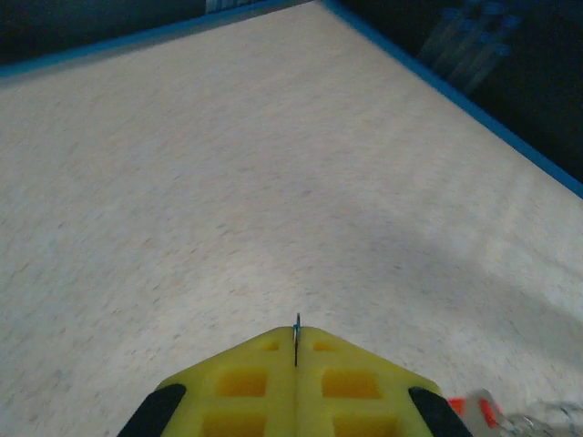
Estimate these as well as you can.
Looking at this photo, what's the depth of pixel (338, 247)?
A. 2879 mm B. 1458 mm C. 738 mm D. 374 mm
D.
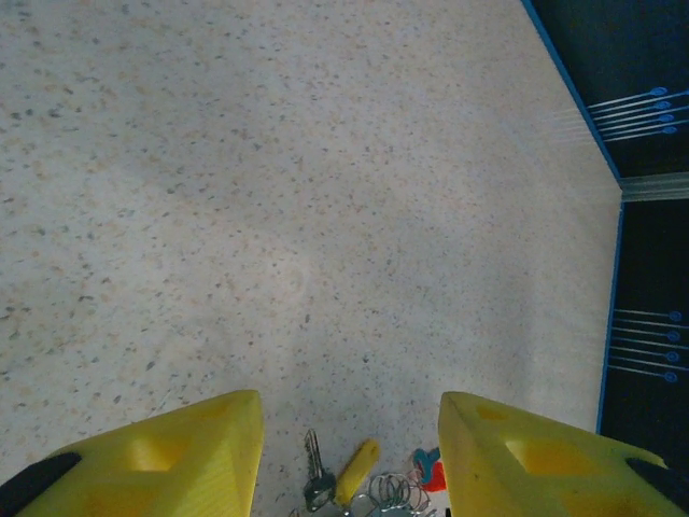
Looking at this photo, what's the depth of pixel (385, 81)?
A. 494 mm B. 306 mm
B.
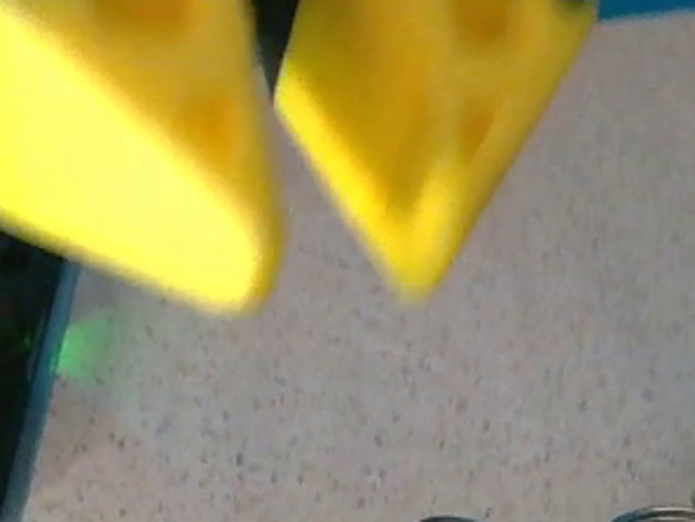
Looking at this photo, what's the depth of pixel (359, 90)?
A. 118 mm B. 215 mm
A.
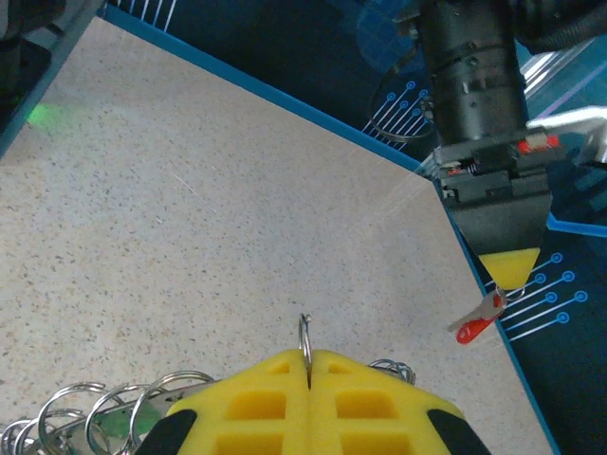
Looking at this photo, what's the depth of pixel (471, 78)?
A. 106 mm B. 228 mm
B.
